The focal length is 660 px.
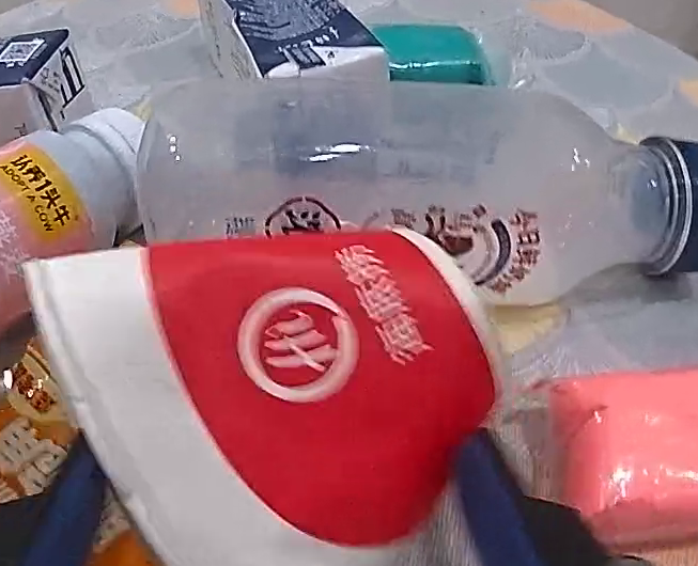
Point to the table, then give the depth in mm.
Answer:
[611, 61], 274 mm

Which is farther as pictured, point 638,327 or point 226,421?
point 638,327

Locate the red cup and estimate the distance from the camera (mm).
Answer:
(291,403), 102 mm

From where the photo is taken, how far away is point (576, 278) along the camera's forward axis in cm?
17.1

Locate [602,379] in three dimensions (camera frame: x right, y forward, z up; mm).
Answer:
(57, 140, -22)

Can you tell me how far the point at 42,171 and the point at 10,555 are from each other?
0.115 m

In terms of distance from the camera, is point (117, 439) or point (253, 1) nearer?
point (117, 439)

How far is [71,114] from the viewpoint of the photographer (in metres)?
0.207

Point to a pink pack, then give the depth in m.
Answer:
(665, 456), 0.124 m

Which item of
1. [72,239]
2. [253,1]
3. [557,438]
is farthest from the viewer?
[253,1]

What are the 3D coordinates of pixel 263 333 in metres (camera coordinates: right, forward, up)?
(-0.013, 0.104, -0.008)

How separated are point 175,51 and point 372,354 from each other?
0.764ft

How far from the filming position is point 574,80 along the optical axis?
0.861ft

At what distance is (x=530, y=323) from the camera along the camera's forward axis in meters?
0.175

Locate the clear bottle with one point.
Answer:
(419,200)

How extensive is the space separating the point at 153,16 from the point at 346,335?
0.279 meters

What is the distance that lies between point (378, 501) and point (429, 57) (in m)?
0.171

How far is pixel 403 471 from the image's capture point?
106mm

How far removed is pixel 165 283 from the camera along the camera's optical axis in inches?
4.00

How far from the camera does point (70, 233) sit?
0.522ft

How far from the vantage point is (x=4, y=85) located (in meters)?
0.177
